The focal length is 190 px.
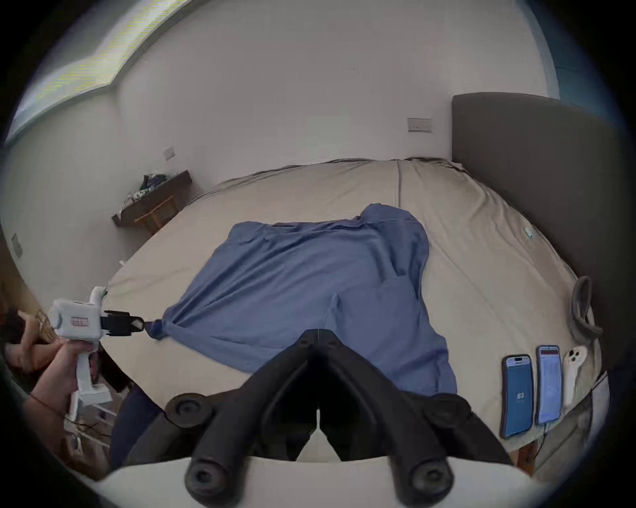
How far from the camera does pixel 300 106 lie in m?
1.029

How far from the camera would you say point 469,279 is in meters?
0.327

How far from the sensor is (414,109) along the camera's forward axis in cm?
90.1

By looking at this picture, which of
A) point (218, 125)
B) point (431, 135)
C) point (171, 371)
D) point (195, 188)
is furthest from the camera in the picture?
point (195, 188)

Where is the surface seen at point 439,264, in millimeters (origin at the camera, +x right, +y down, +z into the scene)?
(283, 22, 379)

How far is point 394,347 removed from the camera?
10.04 inches

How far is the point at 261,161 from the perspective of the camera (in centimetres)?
134.0

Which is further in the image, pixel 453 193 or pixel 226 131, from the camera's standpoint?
pixel 226 131

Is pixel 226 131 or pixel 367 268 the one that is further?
pixel 226 131

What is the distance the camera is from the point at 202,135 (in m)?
1.204

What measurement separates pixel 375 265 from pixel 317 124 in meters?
1.160

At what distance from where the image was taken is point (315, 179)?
0.983 m

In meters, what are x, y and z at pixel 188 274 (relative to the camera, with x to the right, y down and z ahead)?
(-0.419, 0.064, 0.516)

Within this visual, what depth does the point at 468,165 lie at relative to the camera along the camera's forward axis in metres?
0.819

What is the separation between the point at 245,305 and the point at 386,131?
4.332 ft

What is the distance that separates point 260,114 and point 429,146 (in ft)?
4.059

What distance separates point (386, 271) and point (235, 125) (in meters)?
1.509

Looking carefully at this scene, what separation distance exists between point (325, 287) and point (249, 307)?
0.565ft

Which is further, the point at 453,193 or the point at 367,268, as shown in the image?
the point at 453,193

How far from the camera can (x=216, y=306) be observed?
0.391m

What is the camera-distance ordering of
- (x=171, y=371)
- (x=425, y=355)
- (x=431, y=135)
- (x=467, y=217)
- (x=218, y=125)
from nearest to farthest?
1. (x=425, y=355)
2. (x=171, y=371)
3. (x=467, y=217)
4. (x=431, y=135)
5. (x=218, y=125)

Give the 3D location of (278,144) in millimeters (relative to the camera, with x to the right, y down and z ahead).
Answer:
(-292, -824, 1230)

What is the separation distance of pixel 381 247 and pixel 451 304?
212 mm
